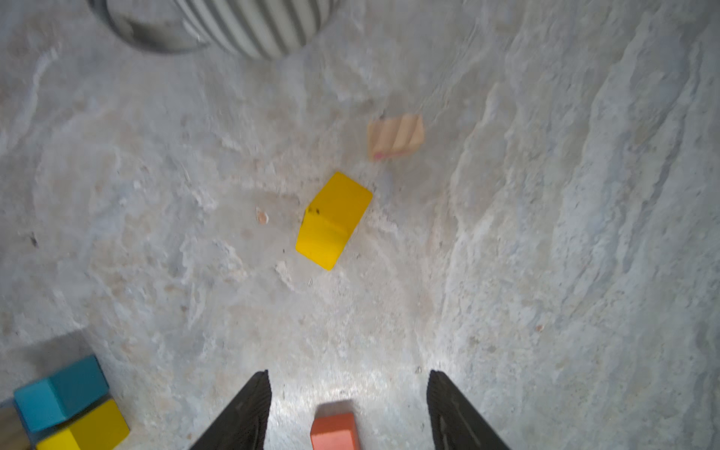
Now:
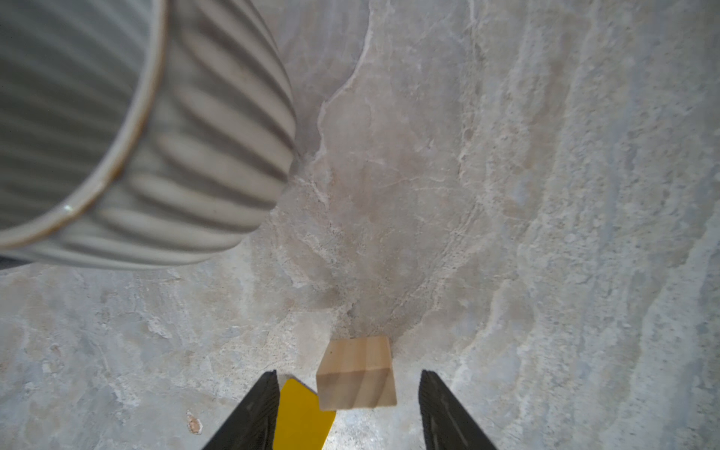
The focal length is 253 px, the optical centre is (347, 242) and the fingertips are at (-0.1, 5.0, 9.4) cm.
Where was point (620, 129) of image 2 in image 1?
out of view
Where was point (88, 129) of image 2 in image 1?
out of view
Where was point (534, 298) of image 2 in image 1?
[517, 95]
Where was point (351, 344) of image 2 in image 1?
[388, 124]
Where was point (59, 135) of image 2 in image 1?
out of view
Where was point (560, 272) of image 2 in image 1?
[535, 73]
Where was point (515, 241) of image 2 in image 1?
[504, 52]
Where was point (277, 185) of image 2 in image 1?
out of view
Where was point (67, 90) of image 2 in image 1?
out of view
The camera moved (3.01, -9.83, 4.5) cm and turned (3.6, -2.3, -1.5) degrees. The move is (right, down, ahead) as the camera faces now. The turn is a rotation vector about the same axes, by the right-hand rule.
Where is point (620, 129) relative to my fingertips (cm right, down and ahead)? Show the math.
In image 1: out of view, so can't triangulate
Depth by eye ≈ 11.0 cm
Right of the camera ≈ 11.9 cm
Down from the camera ≈ -4.6 cm
From the fingertips = (right, down, depth) − fingertips = (11.9, -4.6, 11.0) − (-0.1, 5.0, 9.4) = (12.0, -9.6, 1.6) cm
Would closing now pinch that exact spot? no
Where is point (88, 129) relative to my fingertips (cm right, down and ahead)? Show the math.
In image 1: out of view, so can't triangulate
Depth by eye ≈ 10.7 cm
Right of the camera ≈ -10.9 cm
Down from the camera ≈ -4.5 cm
From the fingertips = (right, down, depth) − fingertips = (-10.9, -4.5, 10.7) − (-0.1, 5.0, 9.4) = (-10.8, -9.5, 1.3) cm
Would closing now pinch that exact spot? no
